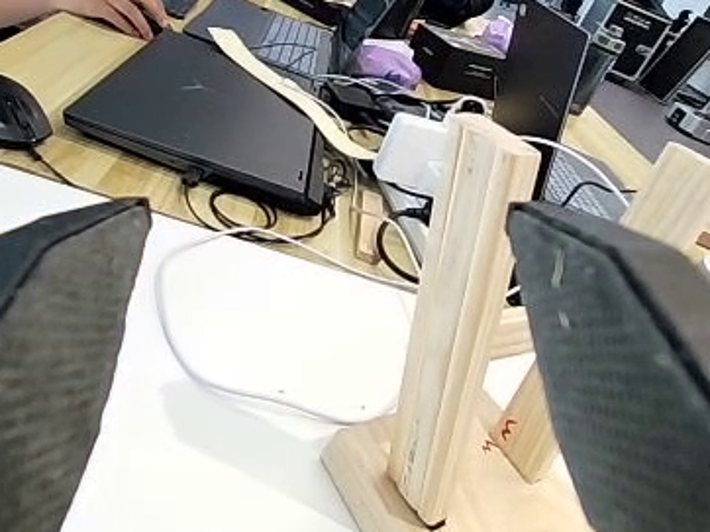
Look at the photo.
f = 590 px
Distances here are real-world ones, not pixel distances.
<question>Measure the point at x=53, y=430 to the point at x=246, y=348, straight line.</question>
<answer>14.2 inches</answer>
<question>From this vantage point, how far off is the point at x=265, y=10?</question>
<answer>46.6 inches</answer>
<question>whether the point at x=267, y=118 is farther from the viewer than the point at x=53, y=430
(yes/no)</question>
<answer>yes</answer>
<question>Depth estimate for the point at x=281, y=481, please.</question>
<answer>14.2 inches</answer>
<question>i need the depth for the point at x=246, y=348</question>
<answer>17.0 inches</answer>
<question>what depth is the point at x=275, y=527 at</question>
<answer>13.4 inches</answer>
